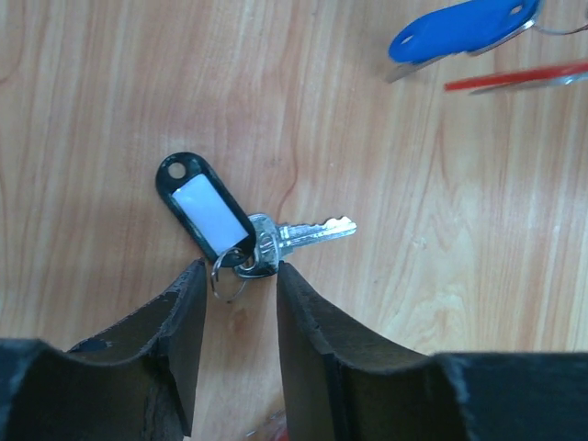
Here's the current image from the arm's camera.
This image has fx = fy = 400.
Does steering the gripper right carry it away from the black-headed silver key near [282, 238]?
no

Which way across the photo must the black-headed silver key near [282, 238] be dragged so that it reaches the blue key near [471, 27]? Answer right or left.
right

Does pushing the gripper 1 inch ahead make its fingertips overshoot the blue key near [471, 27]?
no

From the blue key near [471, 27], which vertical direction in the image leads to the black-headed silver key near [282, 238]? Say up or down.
down

